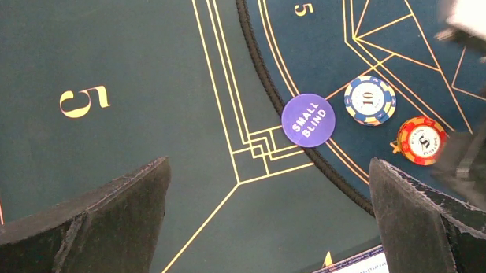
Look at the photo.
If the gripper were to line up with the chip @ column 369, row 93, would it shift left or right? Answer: My answer: right.
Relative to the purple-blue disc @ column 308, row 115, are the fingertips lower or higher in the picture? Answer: The fingertips are lower in the picture.
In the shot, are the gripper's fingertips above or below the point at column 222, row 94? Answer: The gripper's fingertips appear below the point at column 222, row 94 in the shot.
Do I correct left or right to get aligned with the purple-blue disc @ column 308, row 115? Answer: Right!
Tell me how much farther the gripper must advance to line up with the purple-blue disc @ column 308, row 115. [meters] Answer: I'd say 0.115 m.
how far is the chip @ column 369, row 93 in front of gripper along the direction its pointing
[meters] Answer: 0.125 m from the fingertips.
